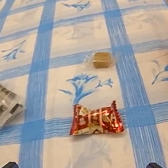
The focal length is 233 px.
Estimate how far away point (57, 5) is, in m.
0.452
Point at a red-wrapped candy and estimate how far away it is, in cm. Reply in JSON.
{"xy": [96, 119], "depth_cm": 23.6}
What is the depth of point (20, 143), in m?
0.255
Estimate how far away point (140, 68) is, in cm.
28.6
